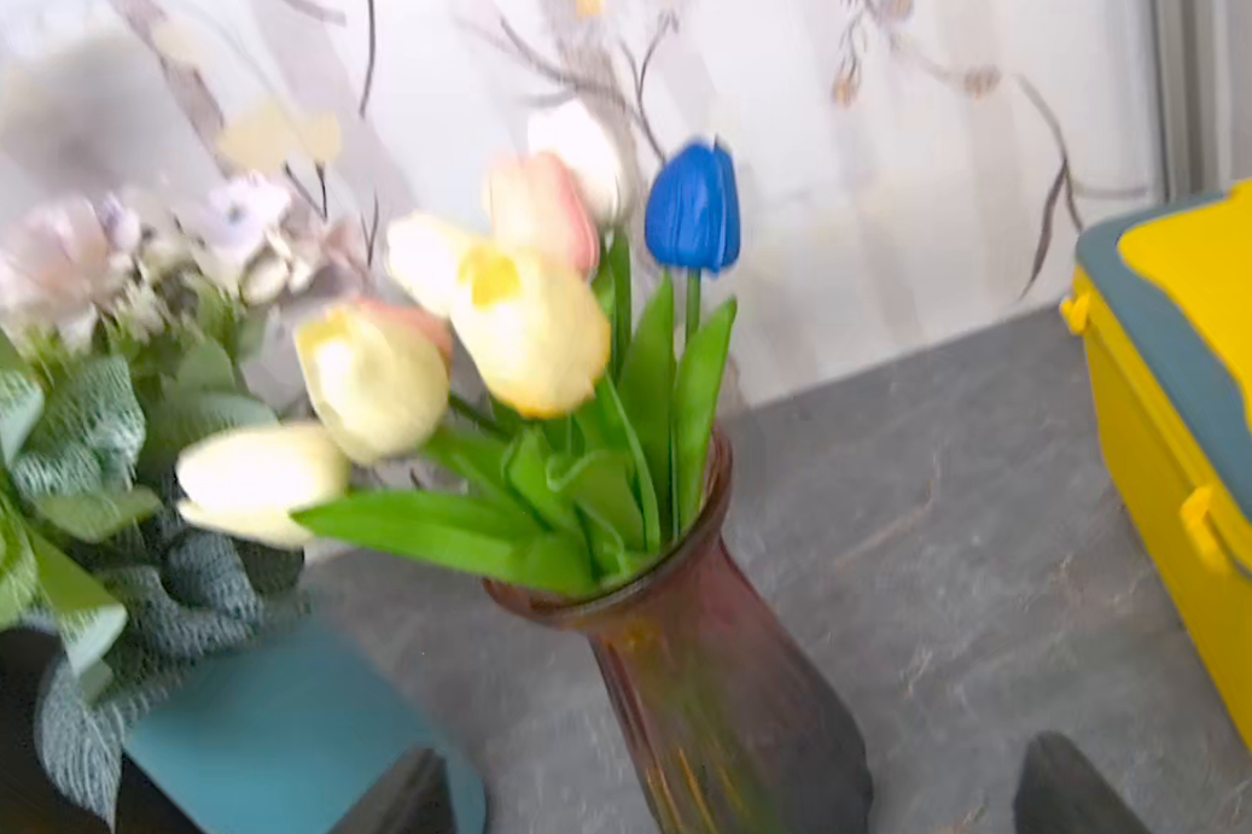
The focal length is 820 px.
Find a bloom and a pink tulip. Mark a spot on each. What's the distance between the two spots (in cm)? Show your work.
Bloom: at (255, 476), depth ≈ 23.0 cm
Pink tulip: at (536, 204), depth ≈ 25.8 cm
Offset in the image plane ≈ 10.6 cm
Depth offset = 25.8 - 23.0 = 2.8 cm
Distance = sqrt(offset in the image plane^2 + depth offset^2) = sqrt(10.6^2 + 2.8^2) = 11.0 cm
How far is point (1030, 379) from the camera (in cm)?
59.4
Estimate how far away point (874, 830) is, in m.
0.393
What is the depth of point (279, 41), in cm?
56.1
